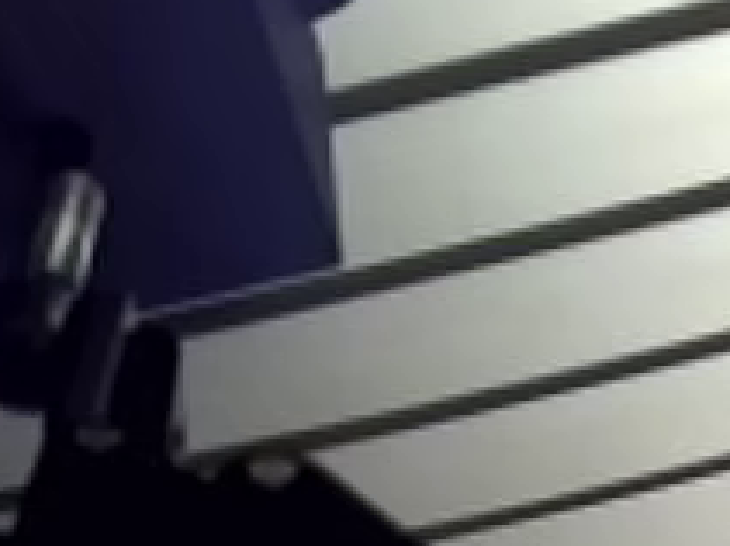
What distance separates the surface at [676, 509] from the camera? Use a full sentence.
Along the camera's viewing axis, the surface at [676, 509] is 15 inches out.

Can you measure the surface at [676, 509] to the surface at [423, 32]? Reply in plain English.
Straight-line distance, the surface at [676, 509] to the surface at [423, 32]: 7 inches.

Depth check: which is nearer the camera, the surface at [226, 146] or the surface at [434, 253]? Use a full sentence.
In the comparison between the surface at [226, 146] and the surface at [434, 253], the closer to the camera is the surface at [226, 146].

